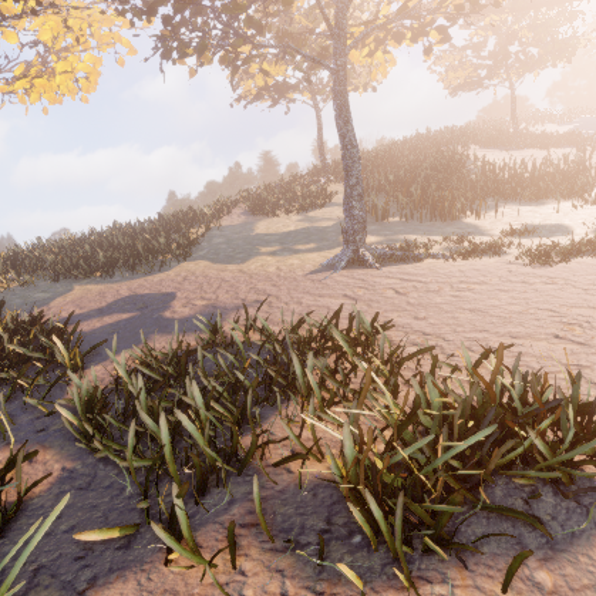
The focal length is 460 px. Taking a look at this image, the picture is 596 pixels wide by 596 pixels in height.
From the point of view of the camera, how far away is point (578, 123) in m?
46.6

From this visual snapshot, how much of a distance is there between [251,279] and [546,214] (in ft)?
42.0

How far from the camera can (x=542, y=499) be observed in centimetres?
447

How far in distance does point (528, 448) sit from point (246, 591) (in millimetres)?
3051

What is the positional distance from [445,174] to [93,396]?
25803mm

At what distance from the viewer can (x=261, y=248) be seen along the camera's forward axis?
19.1m

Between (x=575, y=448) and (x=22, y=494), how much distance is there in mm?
5549

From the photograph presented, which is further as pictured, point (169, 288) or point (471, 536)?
point (169, 288)

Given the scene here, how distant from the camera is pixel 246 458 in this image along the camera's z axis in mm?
4919

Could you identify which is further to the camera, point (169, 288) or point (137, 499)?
point (169, 288)

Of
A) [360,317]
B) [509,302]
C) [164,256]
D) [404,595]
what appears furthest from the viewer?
[164,256]

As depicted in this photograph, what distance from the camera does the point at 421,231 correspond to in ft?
62.6

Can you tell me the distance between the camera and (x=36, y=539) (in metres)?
3.09

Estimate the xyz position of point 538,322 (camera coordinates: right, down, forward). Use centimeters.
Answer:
(446, 47, 913)

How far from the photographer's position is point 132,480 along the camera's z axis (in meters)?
5.03

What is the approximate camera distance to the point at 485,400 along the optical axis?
5116 millimetres

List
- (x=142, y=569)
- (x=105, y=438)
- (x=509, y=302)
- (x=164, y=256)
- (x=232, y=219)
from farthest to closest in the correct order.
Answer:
(x=232, y=219) → (x=164, y=256) → (x=509, y=302) → (x=105, y=438) → (x=142, y=569)

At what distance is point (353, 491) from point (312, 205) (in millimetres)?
23024

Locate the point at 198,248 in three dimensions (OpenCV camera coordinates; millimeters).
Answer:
(-4617, -2245, 20332)

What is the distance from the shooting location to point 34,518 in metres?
4.48

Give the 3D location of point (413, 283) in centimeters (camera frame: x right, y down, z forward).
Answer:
(300, -37, 1260)

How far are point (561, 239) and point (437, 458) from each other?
14211 millimetres

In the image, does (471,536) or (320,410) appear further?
(320,410)
